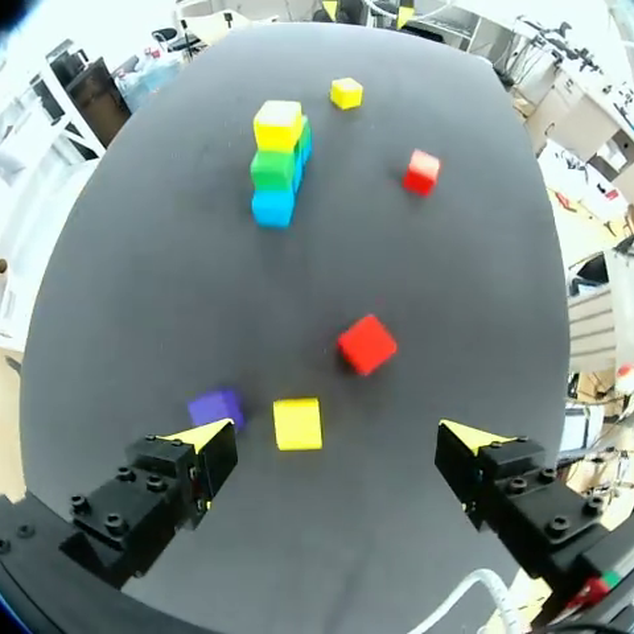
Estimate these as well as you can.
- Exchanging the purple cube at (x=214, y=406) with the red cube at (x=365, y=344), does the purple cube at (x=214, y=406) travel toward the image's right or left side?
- Right
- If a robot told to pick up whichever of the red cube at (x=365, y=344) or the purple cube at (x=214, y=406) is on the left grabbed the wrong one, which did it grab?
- The red cube
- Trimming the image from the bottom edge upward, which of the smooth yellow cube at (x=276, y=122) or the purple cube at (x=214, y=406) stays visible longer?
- The smooth yellow cube
